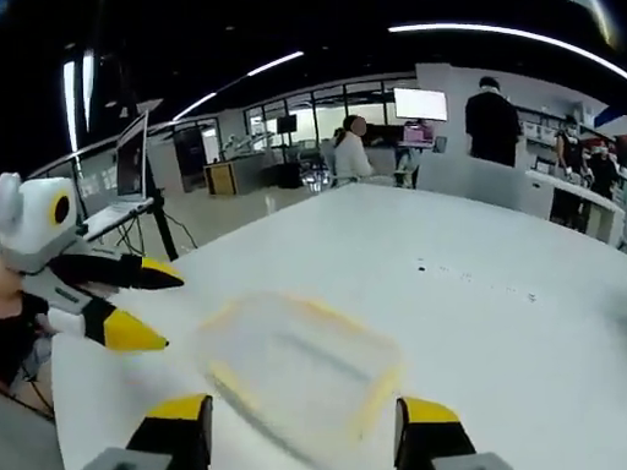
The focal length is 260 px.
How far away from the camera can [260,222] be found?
2.446ft

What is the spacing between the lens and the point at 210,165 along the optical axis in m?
4.538

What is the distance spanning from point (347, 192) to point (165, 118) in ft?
18.155

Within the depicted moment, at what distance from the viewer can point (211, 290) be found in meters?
0.412

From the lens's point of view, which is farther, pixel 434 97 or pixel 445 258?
pixel 434 97

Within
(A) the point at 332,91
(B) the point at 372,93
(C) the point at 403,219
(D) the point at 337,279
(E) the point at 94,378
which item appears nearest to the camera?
(E) the point at 94,378

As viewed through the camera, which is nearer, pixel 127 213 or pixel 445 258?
pixel 445 258

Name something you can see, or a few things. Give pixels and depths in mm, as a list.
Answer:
- stand (161, 223): 740 mm

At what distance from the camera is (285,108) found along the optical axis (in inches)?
192.90

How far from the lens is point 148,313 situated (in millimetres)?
358

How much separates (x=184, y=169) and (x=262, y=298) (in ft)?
18.312

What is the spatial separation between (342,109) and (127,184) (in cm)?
433.5

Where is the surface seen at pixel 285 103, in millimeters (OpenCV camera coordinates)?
(-529, -2772, 4857)

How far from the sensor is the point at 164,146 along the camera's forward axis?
473.2cm

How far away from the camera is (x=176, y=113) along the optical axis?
472.4cm

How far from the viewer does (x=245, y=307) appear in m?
0.361

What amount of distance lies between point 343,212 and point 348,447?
0.643 m

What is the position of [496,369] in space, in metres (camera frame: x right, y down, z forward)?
(0.210, 0.138, 0.205)
